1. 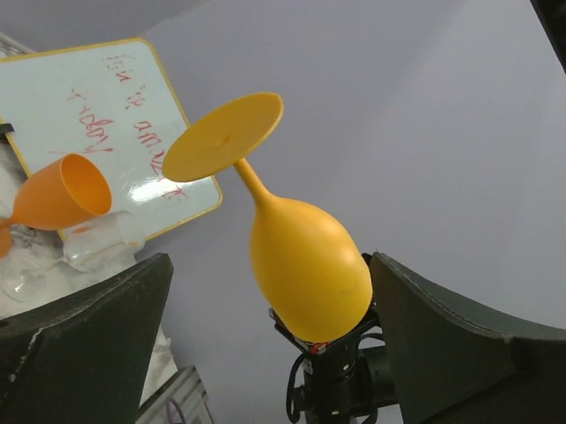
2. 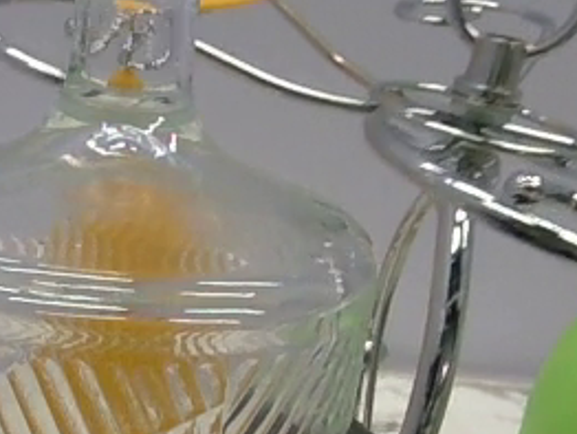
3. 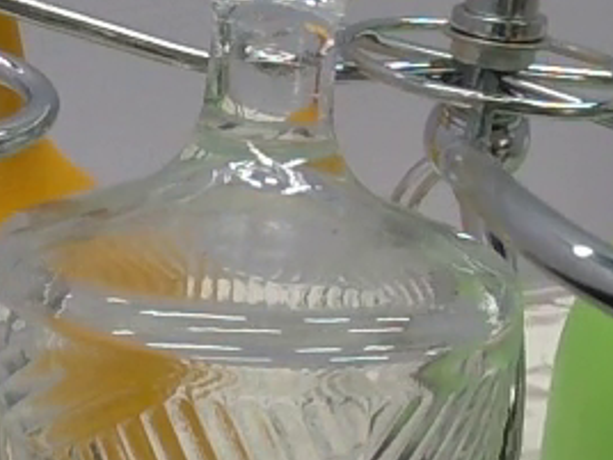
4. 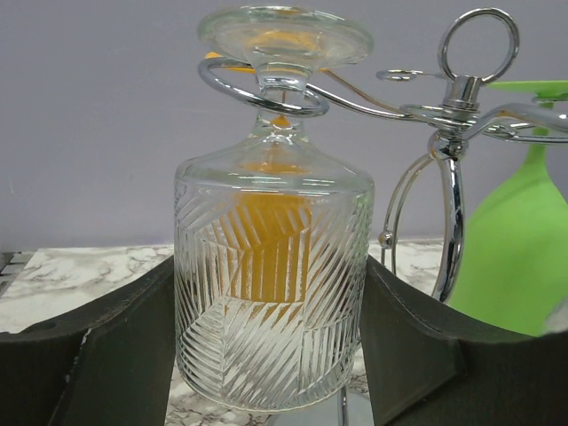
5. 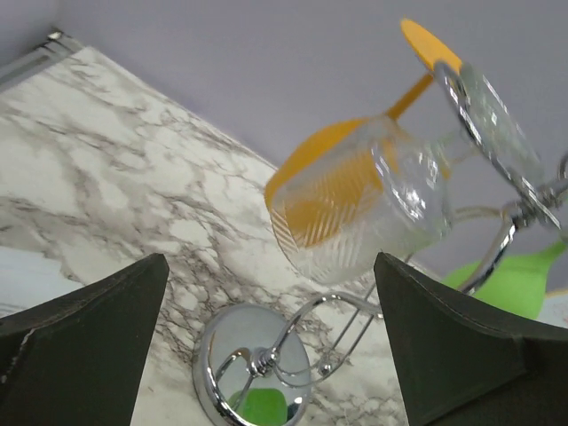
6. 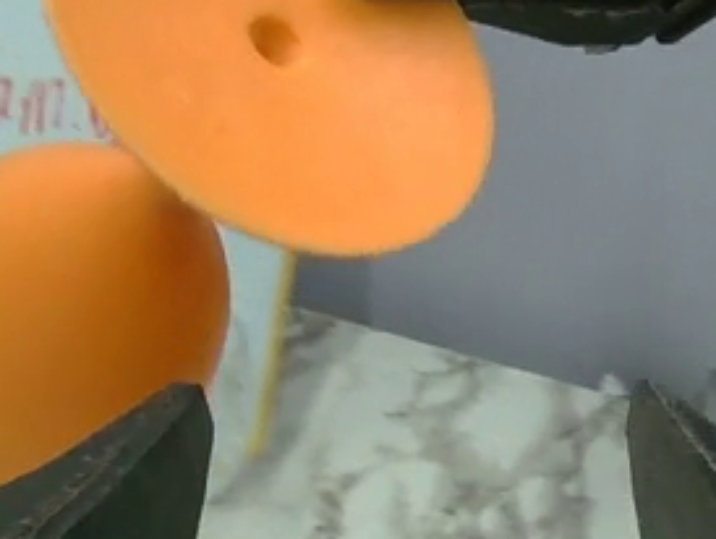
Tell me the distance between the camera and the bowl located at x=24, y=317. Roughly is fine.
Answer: 205 mm
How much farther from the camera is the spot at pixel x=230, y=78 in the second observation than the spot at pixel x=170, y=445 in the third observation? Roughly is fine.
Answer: 545 mm
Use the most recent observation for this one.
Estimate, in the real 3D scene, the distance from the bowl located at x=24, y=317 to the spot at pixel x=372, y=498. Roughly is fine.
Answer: 455 mm
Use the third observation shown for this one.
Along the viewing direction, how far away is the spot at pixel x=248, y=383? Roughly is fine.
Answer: 91 mm
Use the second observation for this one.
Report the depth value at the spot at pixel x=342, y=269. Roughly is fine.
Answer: 104 mm
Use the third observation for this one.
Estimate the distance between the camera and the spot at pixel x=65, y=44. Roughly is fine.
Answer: 546 mm
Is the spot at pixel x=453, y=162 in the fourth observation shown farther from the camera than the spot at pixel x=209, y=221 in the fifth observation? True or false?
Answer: false
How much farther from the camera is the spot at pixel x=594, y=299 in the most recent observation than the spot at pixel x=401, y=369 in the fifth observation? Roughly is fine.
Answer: 647 mm
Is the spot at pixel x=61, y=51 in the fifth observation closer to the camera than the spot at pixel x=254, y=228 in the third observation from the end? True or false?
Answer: false
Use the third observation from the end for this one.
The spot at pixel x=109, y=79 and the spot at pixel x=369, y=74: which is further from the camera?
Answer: the spot at pixel x=369, y=74
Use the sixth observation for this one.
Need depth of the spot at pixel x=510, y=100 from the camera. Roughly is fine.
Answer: 703 mm
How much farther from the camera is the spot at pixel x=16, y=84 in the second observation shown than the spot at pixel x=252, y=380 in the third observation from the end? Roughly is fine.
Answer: 499 mm
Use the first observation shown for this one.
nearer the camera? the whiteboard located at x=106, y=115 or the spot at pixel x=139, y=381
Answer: the spot at pixel x=139, y=381
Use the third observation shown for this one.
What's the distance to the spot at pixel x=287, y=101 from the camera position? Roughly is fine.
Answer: 107 mm
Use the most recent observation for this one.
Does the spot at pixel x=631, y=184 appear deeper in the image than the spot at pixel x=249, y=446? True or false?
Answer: true
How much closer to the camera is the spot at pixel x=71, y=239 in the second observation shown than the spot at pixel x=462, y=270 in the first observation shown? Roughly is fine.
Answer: 602 mm
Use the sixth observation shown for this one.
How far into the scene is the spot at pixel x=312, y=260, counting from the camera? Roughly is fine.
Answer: 825 mm
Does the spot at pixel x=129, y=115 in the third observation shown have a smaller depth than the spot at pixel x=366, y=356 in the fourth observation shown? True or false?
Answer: false
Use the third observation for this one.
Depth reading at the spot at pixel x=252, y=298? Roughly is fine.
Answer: 95 mm
